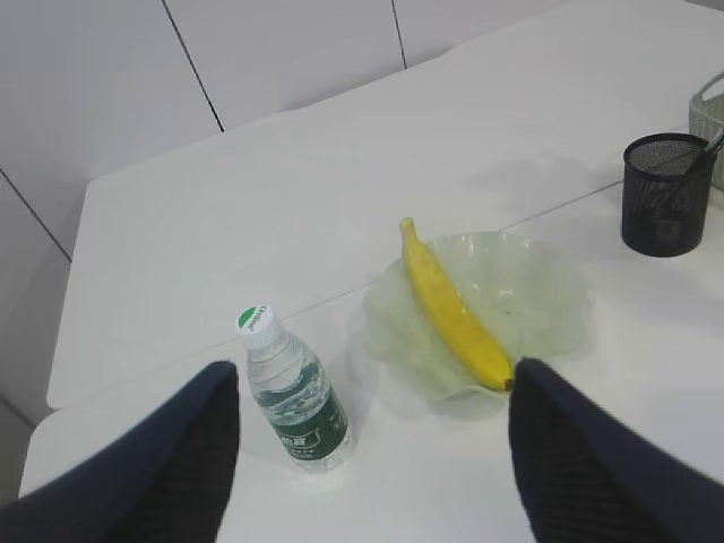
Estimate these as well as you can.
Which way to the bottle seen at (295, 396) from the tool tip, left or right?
left
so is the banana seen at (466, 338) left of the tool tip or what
no
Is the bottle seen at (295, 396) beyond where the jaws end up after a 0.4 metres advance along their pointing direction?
no
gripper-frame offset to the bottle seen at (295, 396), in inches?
left: 2.2 inches, then down: 7.2 inches, then forward: 10.2 inches
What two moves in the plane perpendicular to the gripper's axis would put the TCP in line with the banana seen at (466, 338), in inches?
right: 3.6 inches, then down: 7.5 inches
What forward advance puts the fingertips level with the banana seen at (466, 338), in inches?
14.1 inches
